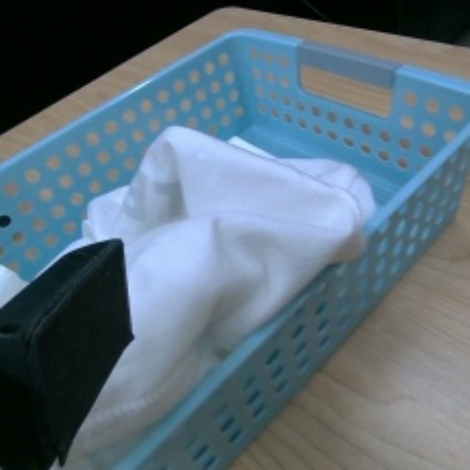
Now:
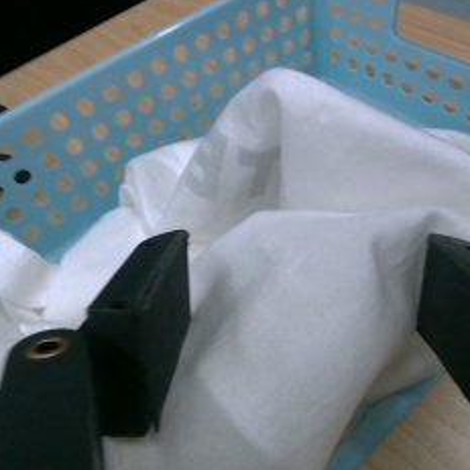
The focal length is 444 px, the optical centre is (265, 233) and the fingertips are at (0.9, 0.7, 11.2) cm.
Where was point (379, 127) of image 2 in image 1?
[237, 158]
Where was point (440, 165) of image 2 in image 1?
[276, 179]
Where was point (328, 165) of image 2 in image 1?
[209, 186]
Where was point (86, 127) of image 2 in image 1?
[55, 178]
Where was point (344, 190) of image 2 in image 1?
[223, 201]
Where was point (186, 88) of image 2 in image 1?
[136, 142]
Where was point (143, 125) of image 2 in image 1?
[102, 174]
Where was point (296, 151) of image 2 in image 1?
[187, 179]
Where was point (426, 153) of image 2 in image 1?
[266, 172]
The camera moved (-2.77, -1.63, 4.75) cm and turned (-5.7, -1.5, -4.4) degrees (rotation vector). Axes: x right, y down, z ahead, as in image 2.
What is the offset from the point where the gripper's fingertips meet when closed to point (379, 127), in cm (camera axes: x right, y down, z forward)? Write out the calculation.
Match in image 1: (237, 158)
Lens distortion: small
Without the rotation = (237, 158) rotated by (5.7, 1.5, 4.4) degrees = (256, 110)
Disparity in x = 256 - 379 = -123 px
Pixels from centre = 256 - 265 = -9 px
Depth = (focal length × move right - pixels from centre × move ahead) / disparity = (444 × (-2.77) - (-9) × 4.75) / (-123) = (-1229.88 - (-42.75)) / (-123) = -1187.13 / (-123) = 9.7 cm
Right of the camera = (x - centre x) × depth / focal length = (379 - 265) × 9.7 / 444 = 2.5 cm
Down from the camera = (y - centre y) × depth / focal length = (127 - 233) × 9.7 / 444 = -2.3 cm
From the fingertips = (right, down, depth) - fingertips = (2.5, -2.3, 9.7) - (0.9, 0.7, 11.2) = (1.6, -3.0, -1.5) cm
Between the fingers? no
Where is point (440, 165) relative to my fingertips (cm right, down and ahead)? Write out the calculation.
Match in image 1: (276, 179)
Lens distortion: small
Without the rotation = (276, 179) rotated by (5.7, 1.5, 4.4) degrees = (294, 135)
Disparity in x = 294 - 440 = -146 px
Pixels from centre = 294 - 265 = 29 px
Depth = (focal length × move right - pixels from centre × move ahead) / disparity = (444 × (-2.77) - 29 × 4.75) / (-146) = (-1229.88 - 137.75) / (-146) = -1367.63 / (-146) = 9.4 cm
Right of the camera = (x - centre x) × depth / focal length = (440 - 265) × 9.4 / 444 = 3.7 cm
Down from the camera = (y - centre y) × depth / focal length = (165 - 233) × 9.4 / 444 = -1.4 cm
From the fingertips = (right, down, depth) - fingertips = (3.7, -1.4, 9.4) - (0.9, 0.7, 11.2) = (2.8, -2.1, -1.8) cm
Between the fingers? no
